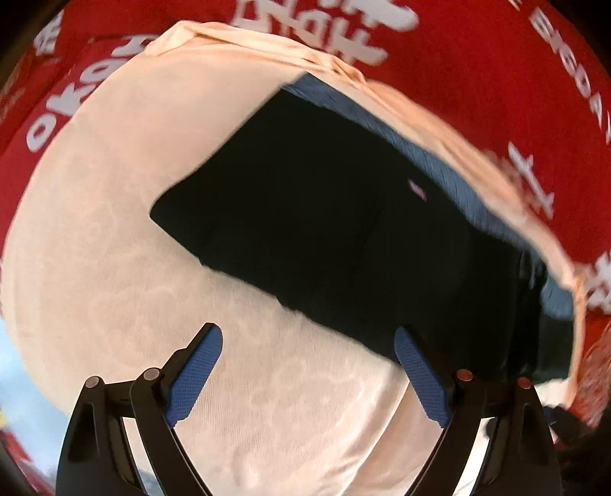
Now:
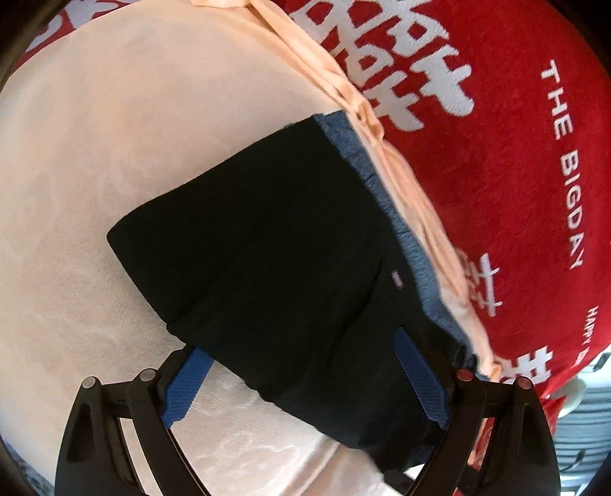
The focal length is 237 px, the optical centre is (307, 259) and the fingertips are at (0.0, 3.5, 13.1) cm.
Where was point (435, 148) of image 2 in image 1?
[408, 65]
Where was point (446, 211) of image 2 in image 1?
[453, 118]
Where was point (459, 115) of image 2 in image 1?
[409, 27]
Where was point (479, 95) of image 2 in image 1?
[414, 2]
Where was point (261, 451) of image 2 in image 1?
[318, 382]
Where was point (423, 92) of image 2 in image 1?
[368, 24]
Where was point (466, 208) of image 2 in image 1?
[467, 106]
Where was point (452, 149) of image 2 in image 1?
[422, 59]
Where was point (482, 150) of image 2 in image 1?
[447, 48]
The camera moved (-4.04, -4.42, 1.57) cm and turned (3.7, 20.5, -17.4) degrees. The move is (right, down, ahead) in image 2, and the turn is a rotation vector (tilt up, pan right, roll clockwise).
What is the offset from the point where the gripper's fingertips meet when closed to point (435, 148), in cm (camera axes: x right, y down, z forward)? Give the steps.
Same point in image 1: (408, 65)
Lens distortion: too large to triangulate
Depth: about 19.7 cm
Right of the camera: about 13.2 cm
Down from the camera: about -11.4 cm
Offset = (right, down, depth) - fingertips = (13.2, -11.4, 19.7) - (0.0, 3.5, 13.1) = (13.2, -14.9, 6.6) cm
Would closing now pinch that exact spot? no
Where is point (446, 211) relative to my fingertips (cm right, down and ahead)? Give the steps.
Same point in image 1: (453, 118)
Lens distortion: too large to triangulate
Depth: about 24.3 cm
Right of the camera: about 16.6 cm
Down from the camera: about -5.7 cm
Offset = (right, down, depth) - fingertips = (16.6, -5.7, 24.3) - (0.0, 3.5, 13.1) = (16.6, -9.2, 11.2) cm
Would closing now pinch that exact spot? no
